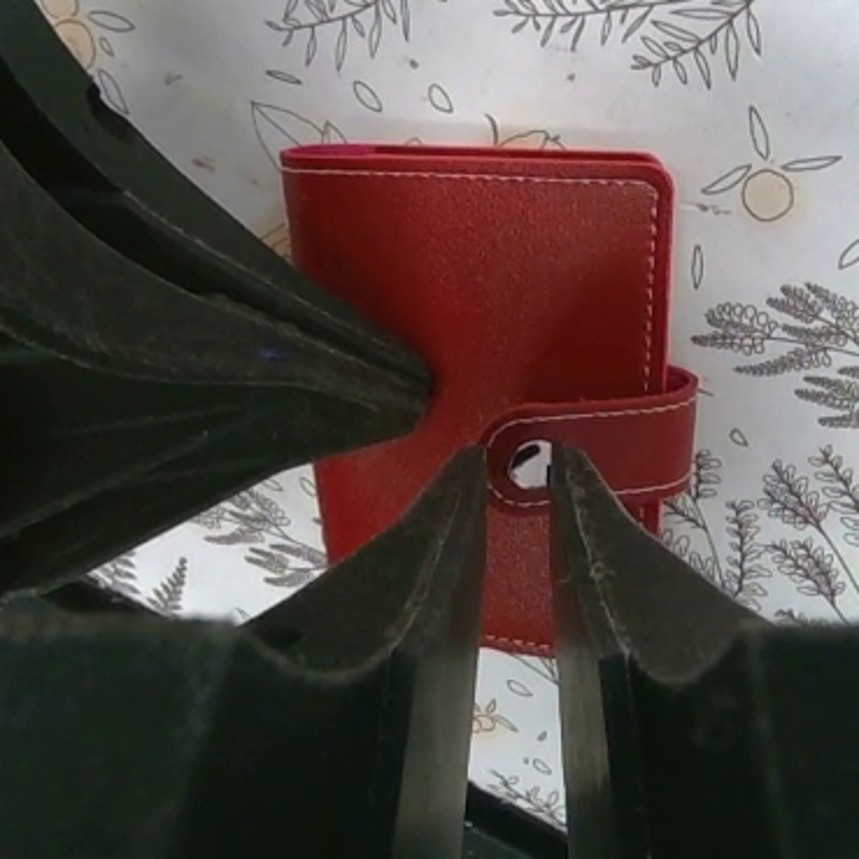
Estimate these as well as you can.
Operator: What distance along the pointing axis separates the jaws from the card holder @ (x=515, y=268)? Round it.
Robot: Roughly 4 centimetres.
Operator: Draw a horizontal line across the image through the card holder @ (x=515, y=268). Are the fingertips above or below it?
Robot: Below.
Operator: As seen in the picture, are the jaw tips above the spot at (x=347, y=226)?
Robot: No.
